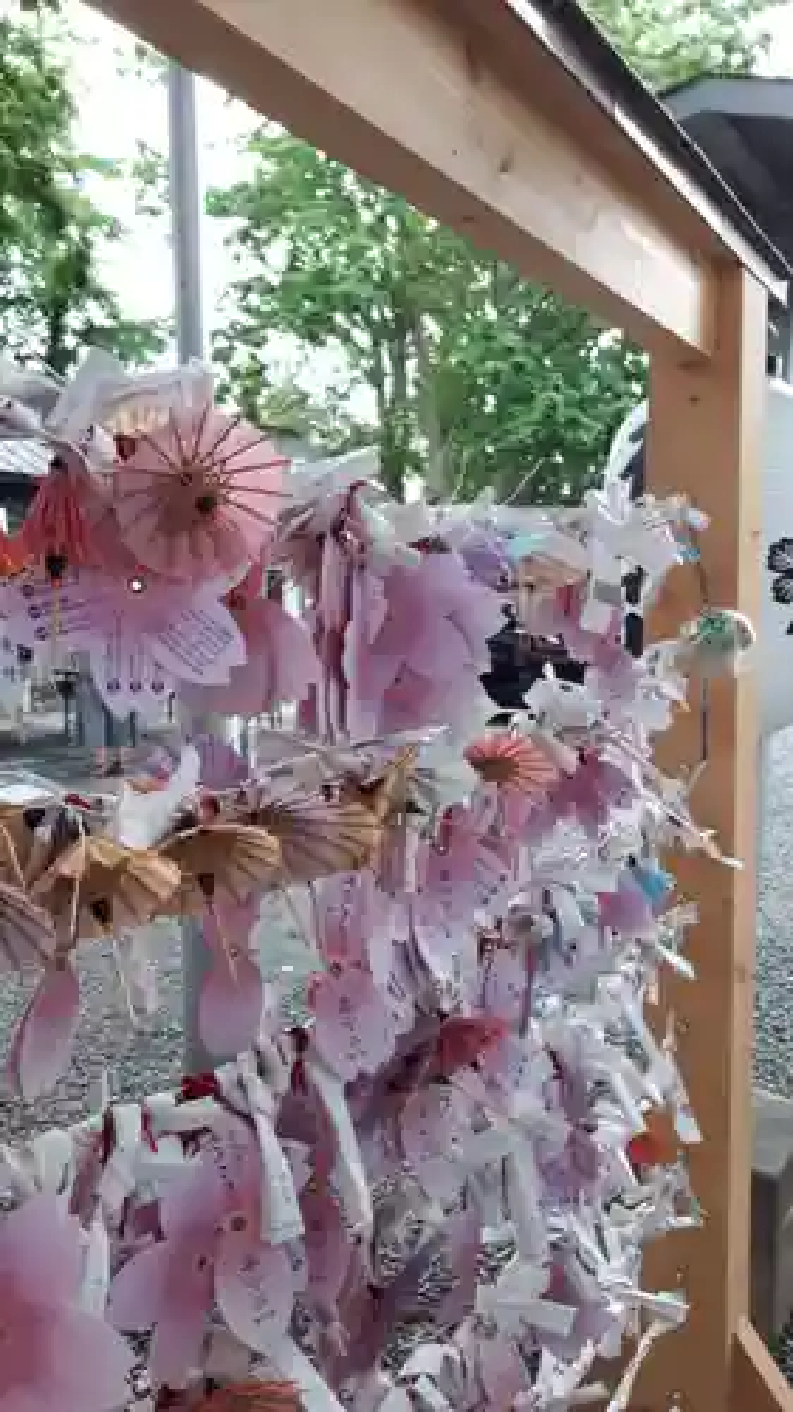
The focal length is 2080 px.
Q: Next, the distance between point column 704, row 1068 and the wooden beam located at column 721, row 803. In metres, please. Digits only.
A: 0.27
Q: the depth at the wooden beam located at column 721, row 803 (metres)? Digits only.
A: 2.10
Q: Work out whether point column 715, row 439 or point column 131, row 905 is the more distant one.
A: point column 715, row 439
